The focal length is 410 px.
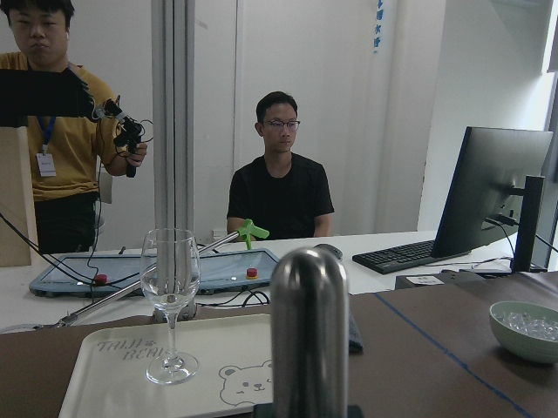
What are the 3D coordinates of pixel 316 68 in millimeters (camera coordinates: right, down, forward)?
(243, -954, 2700)

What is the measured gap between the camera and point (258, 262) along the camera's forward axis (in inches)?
47.49

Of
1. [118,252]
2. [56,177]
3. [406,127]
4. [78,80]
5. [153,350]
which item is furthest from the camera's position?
[406,127]

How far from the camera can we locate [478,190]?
979mm

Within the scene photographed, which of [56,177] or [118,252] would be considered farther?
[56,177]

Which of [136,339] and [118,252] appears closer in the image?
[136,339]

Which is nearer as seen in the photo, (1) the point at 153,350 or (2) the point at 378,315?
(1) the point at 153,350

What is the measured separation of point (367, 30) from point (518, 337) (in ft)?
8.099

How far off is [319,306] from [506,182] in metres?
1.124

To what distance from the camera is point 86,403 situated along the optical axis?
488 mm

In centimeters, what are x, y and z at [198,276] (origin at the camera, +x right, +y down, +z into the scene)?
(-10.5, 8.4, 52.5)

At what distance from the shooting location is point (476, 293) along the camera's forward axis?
0.867m

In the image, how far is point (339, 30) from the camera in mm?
2690

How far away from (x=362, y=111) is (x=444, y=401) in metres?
2.428

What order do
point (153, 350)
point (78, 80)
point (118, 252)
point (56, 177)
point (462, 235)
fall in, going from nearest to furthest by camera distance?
point (153, 350), point (462, 235), point (78, 80), point (118, 252), point (56, 177)

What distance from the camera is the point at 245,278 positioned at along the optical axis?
1.091m

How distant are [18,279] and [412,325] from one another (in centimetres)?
100.3

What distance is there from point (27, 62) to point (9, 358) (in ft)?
4.341

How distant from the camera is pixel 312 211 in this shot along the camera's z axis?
1853mm

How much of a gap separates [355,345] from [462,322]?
9.55 inches

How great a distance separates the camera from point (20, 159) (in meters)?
1.134

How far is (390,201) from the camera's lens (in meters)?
2.603

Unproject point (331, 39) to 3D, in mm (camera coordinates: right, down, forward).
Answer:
(346, -1140, 2686)
